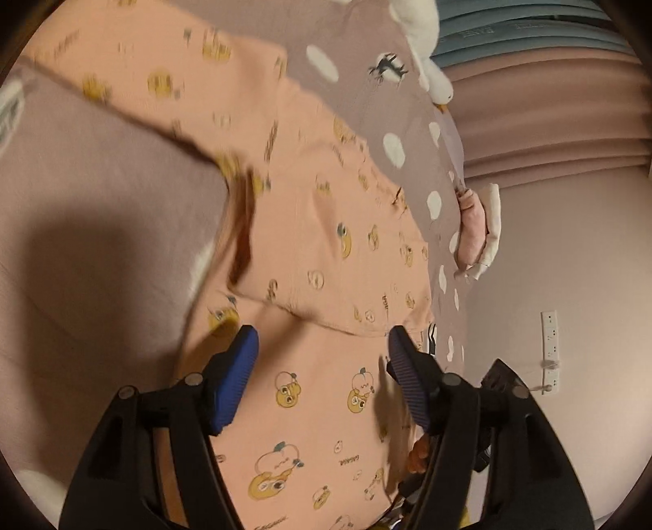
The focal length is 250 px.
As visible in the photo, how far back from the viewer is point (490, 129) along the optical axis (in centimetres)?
99.8

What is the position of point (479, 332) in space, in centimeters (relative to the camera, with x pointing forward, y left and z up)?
(106.0, -76.9, -32.5)

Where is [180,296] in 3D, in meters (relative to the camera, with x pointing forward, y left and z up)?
(0.105, 0.071, -0.014)

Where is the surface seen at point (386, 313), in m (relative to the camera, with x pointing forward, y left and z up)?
(0.276, -0.068, -0.052)

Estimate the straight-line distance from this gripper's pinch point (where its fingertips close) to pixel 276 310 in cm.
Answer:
3.8

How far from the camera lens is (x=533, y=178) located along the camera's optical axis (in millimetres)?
1116

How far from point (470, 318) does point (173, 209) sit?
1.33m

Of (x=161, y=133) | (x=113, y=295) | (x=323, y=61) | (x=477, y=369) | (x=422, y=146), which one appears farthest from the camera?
(x=477, y=369)

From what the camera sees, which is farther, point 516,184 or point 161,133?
point 516,184

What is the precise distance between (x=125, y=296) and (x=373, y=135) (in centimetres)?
37.3

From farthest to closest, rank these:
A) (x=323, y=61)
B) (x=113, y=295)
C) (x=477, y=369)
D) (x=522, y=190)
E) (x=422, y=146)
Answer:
(x=522, y=190) → (x=477, y=369) → (x=422, y=146) → (x=323, y=61) → (x=113, y=295)

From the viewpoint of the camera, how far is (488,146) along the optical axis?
1.10 metres

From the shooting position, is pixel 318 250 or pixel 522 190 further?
pixel 522 190

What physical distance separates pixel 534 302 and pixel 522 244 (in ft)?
1.15

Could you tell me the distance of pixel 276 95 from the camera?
16.8 centimetres

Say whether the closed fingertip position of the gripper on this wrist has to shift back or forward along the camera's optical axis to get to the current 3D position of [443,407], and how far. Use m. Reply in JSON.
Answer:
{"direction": "back", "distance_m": 0.065}

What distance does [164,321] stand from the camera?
0.10 m

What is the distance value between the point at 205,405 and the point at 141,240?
0.08m

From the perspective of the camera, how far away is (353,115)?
298 mm

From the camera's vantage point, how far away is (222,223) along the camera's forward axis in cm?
13.0

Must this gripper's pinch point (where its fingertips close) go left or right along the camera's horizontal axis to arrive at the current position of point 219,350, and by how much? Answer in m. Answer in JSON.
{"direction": "left", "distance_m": 0.055}

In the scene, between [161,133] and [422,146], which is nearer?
[161,133]

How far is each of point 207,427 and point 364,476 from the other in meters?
0.24

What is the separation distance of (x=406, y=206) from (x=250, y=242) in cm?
29.4

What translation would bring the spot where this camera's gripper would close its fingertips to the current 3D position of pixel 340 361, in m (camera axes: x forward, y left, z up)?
(0.066, -0.012, -0.043)

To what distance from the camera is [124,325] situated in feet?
0.26

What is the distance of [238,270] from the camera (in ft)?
0.44
